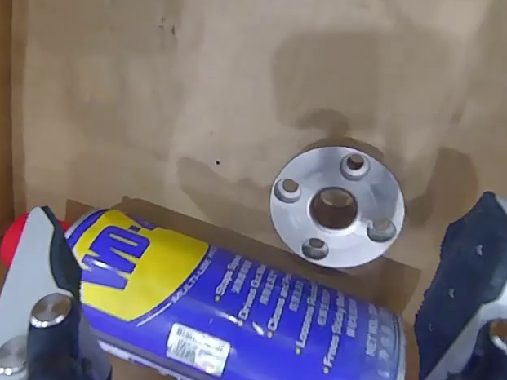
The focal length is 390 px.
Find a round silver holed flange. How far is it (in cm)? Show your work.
Location: (337, 208)
Edges: (270, 206), (404, 206)
Apparent size = 404 - 270 = 134 px
True size ≈ 5.7 cm
Depth = focal length × true size / apparent size = 390 × 5.7 / 134 = 16.6 cm
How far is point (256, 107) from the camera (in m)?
0.18
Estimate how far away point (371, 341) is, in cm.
16.1
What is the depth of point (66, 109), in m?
0.20
